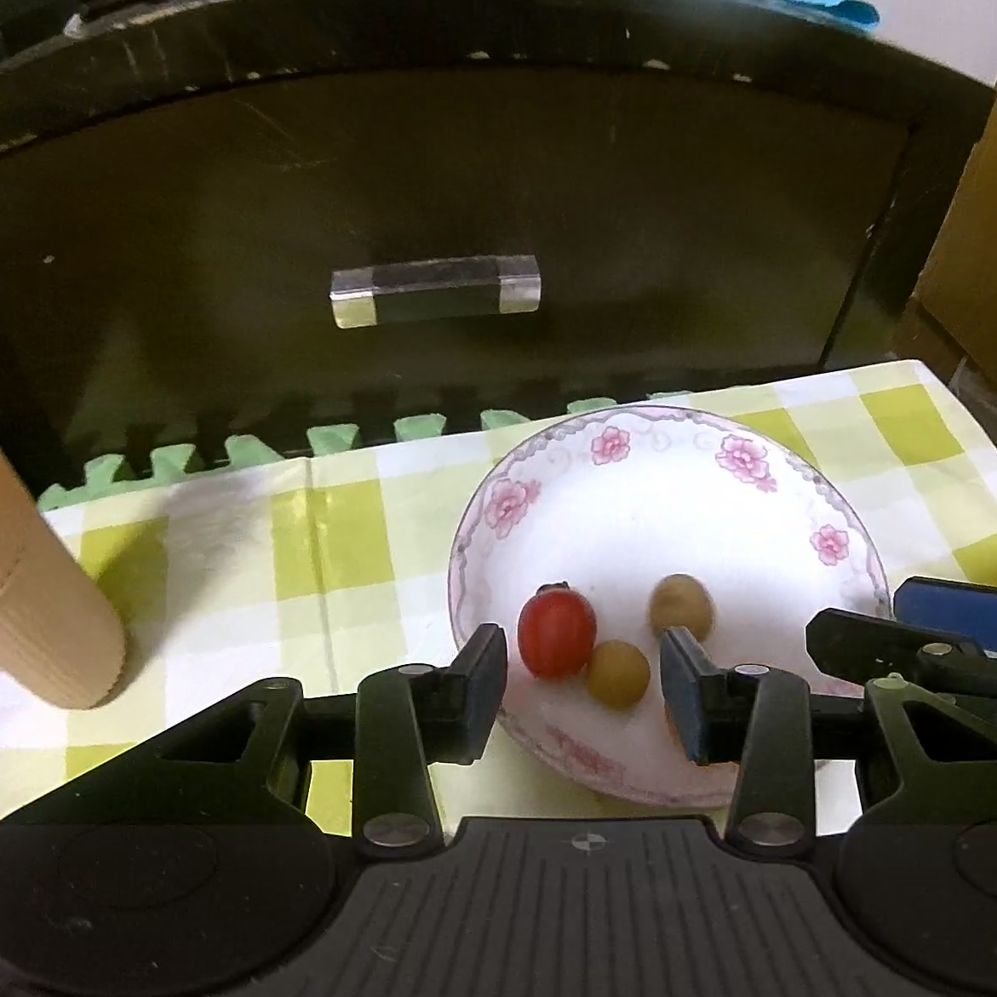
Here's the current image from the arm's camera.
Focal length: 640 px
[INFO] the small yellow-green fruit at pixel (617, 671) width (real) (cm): 2.3
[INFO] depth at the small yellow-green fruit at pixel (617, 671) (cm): 22.7
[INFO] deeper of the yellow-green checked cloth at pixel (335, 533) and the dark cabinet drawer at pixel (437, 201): yellow-green checked cloth
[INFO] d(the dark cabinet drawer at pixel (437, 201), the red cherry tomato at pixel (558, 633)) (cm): 17.8
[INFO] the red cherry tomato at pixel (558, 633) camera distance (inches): 9.0
